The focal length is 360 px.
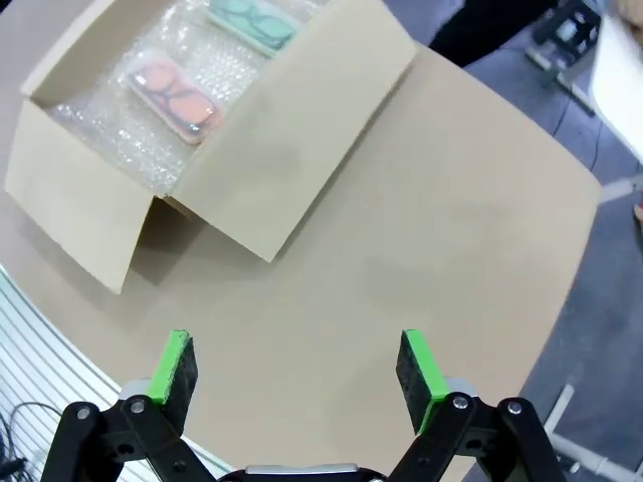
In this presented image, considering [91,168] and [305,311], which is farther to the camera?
[305,311]

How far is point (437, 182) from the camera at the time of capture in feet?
1.383

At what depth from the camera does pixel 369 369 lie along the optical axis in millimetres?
387

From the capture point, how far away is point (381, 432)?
37.7 cm

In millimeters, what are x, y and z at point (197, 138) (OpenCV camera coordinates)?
(-142, -126, 387)

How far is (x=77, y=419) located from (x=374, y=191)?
37.7 cm

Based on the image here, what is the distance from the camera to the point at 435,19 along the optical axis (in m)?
1.556

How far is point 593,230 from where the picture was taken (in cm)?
130.4

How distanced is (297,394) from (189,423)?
0.134 m

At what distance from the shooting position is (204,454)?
0.383 meters

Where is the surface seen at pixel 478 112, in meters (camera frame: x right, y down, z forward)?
(0.213, -0.184, 0.440)

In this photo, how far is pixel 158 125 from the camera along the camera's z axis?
40.6 centimetres

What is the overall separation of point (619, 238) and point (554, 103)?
722mm

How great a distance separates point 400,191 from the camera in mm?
418

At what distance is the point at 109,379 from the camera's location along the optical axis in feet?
1.230

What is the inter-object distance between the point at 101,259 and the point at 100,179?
83 mm

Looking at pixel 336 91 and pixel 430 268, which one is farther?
pixel 430 268

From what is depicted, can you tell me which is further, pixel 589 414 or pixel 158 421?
pixel 589 414

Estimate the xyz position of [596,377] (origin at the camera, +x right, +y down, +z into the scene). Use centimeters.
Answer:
(120.4, 56.6, 120.4)

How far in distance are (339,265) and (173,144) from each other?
0.801 ft

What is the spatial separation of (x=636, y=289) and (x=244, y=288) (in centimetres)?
183.1

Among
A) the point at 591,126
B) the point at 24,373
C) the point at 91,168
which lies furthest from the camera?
the point at 591,126

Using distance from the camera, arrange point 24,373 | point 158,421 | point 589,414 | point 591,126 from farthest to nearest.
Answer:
point 591,126 → point 589,414 → point 24,373 → point 158,421
